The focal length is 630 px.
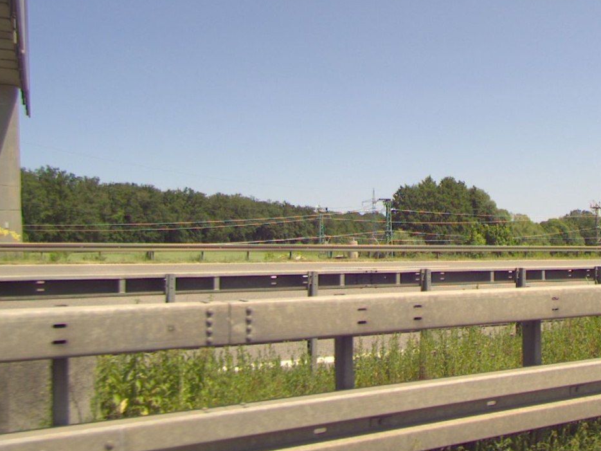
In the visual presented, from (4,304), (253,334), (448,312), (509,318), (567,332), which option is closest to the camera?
(4,304)

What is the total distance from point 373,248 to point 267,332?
31109 millimetres

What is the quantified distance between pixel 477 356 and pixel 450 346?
12.4 inches

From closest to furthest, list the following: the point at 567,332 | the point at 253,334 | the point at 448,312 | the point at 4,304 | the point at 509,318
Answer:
1. the point at 4,304
2. the point at 253,334
3. the point at 448,312
4. the point at 509,318
5. the point at 567,332

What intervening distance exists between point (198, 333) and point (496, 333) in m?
3.73

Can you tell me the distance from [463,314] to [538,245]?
33.9 m

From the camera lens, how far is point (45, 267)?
17.4ft

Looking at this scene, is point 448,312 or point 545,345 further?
point 545,345

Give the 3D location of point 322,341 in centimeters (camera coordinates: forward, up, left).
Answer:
(320, -56, -12)

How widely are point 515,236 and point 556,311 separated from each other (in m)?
38.4

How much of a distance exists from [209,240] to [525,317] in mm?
24200

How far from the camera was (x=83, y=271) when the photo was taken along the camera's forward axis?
5456 mm

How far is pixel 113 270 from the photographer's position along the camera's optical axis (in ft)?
18.3

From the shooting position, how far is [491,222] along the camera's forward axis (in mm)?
38968

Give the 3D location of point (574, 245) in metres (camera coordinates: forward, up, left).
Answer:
(35.38, -1.11, -16.11)

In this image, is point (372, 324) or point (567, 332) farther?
point (567, 332)

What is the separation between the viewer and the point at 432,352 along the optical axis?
5602 mm

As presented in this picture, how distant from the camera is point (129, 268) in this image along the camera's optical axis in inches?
221

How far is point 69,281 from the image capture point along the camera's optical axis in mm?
5533

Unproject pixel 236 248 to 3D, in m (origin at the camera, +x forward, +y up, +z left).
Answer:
(28.29, -0.93, 2.70)

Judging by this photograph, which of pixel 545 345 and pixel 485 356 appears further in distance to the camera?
pixel 545 345

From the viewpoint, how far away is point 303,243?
29.0m

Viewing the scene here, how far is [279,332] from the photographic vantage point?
293 centimetres
